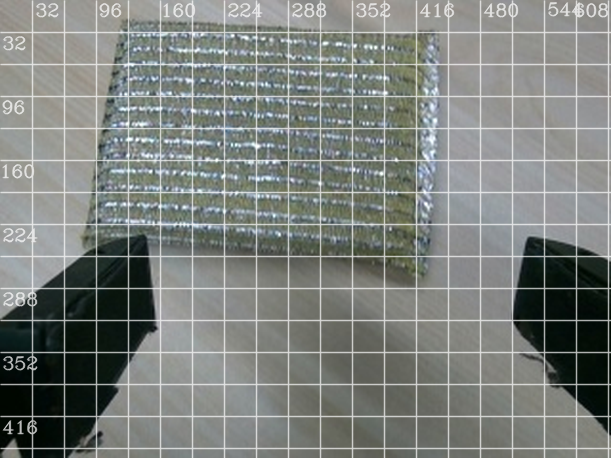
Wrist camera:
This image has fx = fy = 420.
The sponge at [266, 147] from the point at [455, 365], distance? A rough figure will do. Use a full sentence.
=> The sponge at [266, 147] and the point at [455, 365] are 10 centimeters apart.
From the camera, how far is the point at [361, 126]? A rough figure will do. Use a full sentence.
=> The range from the camera to the point at [361, 126] is 16 centimeters.
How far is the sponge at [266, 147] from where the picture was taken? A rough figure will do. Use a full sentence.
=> The sponge at [266, 147] sits 16 centimeters from the camera.
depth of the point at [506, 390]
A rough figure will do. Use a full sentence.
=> The point at [506, 390] has a depth from the camera of 14 centimeters.
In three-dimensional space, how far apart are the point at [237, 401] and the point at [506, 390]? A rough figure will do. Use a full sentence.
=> The point at [237, 401] and the point at [506, 390] sit about 9 centimeters from each other.
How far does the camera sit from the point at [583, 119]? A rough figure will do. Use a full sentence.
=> Along the camera's viewing axis, the point at [583, 119] is 16 centimeters out.
